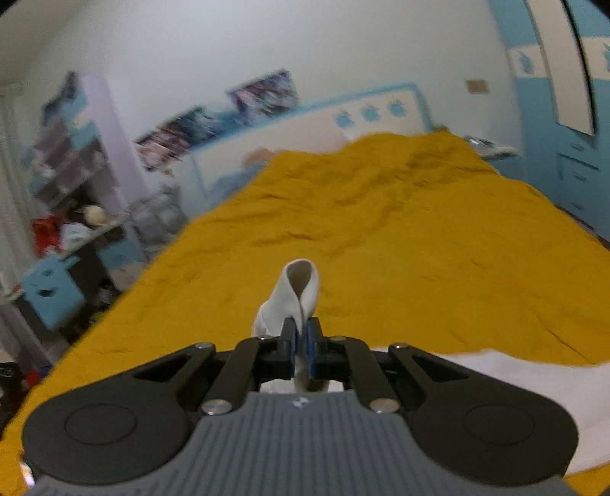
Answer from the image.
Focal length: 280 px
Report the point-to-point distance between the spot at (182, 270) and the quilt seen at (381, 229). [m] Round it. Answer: around 0.7 metres
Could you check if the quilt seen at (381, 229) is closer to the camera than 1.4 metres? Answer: yes
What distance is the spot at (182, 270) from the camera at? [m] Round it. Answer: around 1.0 metres
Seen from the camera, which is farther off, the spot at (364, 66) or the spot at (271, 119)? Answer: the spot at (271, 119)
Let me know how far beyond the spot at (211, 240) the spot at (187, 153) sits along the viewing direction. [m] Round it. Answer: around 0.7 metres
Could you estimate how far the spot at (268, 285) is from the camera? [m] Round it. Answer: around 0.8 metres
